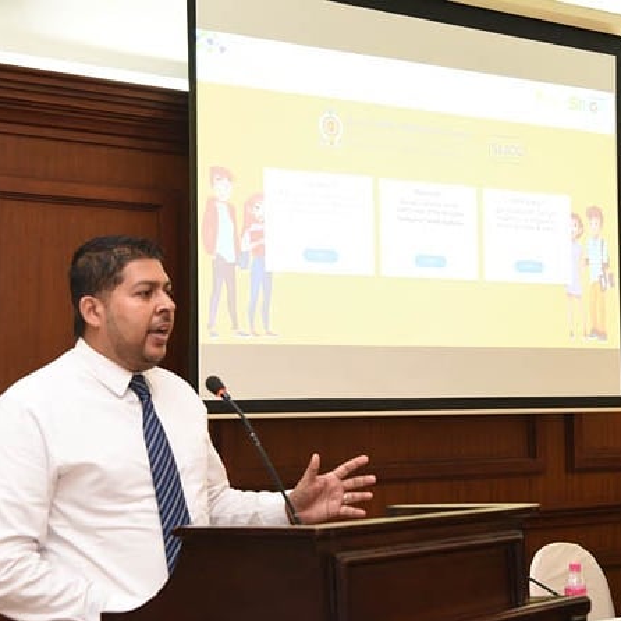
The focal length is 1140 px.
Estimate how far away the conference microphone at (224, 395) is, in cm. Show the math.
Edge pixels: (210, 376), (301, 521)
Actual size across the line of sight ≈ 32.6 cm
Apparent size = √((301 − 210)² + (521 − 376)²) = 171 px
Distance = focal length × actual size ÷ apparent size = 1140 × 32.6 ÷ 171 = 217.3 cm
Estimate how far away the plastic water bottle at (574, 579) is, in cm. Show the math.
Edge pixels: (575, 561), (575, 596)
Actual size across the line of sight ≈ 10.6 cm
Apparent size = 596 − 561 = 35 px
Distance = focal length × actual size ÷ apparent size = 1140 × 10.6 ÷ 35 = 345.3 cm
